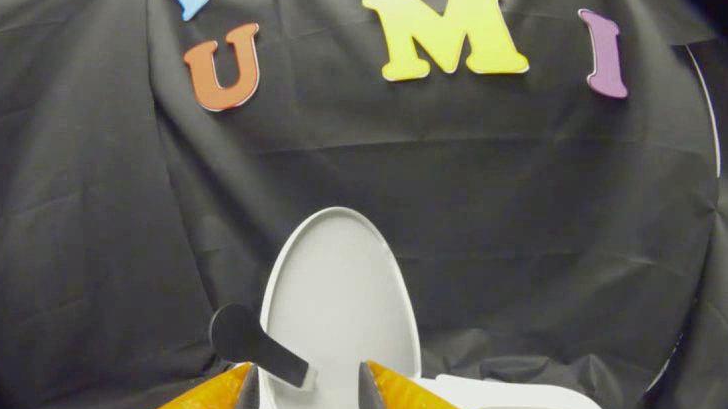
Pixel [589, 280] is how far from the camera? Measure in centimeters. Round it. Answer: about 66 centimeters
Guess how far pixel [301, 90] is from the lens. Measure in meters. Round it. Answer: about 0.81 meters
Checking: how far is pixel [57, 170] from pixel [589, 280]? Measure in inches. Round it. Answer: about 62 inches
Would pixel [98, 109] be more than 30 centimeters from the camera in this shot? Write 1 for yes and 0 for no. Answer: 1
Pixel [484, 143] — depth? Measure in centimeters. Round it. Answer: about 69 centimeters
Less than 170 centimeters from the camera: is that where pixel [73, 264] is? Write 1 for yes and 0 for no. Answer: 1
